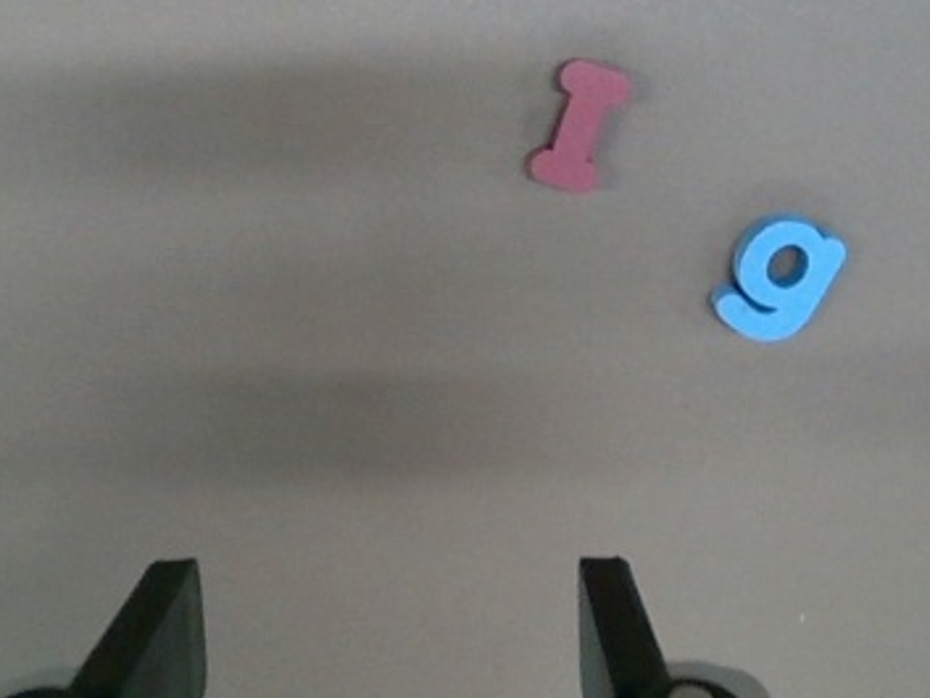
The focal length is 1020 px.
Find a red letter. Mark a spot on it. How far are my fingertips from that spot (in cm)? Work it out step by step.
Where the fingertips would meet: at (388, 601), depth ≈ 16.4 cm
Red letter: at (580, 122), depth ≈ 24.9 cm
Forward = object depth - fingertip depth = 24.9 - 16.4 = 8.5 cm
Right of the fingertips ≈ 4.1 cm
Down from the fingertips ≈ -8.6 cm
Total distance = sqrt(forward^2 + right^2 + down^2) = sqrt(8.5^2 + 4.1^2 + (-8.6)^2) = 12.8 cm
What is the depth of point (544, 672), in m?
0.298
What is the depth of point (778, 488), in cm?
27.9
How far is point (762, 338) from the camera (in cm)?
26.0
